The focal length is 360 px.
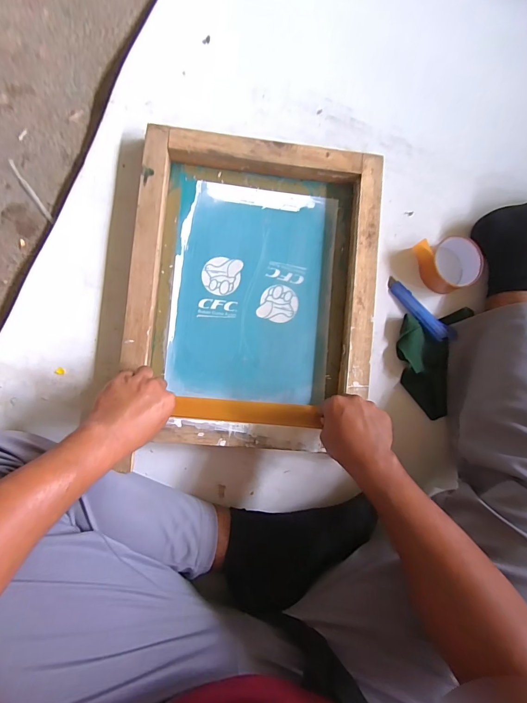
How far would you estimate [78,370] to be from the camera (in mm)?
557

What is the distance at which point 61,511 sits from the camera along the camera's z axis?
357 mm

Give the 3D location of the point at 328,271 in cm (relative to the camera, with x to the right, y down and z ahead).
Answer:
(10.8, -13.2, 59.3)

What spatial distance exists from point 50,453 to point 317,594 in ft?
1.255

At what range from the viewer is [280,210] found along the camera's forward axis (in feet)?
1.944

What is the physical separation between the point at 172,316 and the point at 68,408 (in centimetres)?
21.3

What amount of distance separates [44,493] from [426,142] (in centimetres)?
75.5

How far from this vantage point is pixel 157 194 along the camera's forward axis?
1.780 feet

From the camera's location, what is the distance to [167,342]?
575 millimetres

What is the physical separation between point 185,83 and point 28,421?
59.0 centimetres

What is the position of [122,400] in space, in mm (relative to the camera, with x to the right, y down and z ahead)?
(-172, 60, 437)

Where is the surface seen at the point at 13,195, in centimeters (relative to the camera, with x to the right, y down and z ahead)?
(-40.1, -24.9, 57.3)

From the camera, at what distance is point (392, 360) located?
1.942ft

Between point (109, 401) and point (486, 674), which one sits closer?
point (486, 674)

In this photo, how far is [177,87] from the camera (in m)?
0.583

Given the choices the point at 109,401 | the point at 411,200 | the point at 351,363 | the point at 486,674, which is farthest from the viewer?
the point at 411,200

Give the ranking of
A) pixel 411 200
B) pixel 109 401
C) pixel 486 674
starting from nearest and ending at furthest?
pixel 486 674
pixel 109 401
pixel 411 200

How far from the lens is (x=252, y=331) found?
1.917 feet

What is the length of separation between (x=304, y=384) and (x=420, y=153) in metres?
0.448

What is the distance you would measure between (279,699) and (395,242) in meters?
0.611

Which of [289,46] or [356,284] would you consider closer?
[356,284]

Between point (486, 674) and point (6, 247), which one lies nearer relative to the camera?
point (486, 674)

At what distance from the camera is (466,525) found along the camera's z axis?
44.9cm
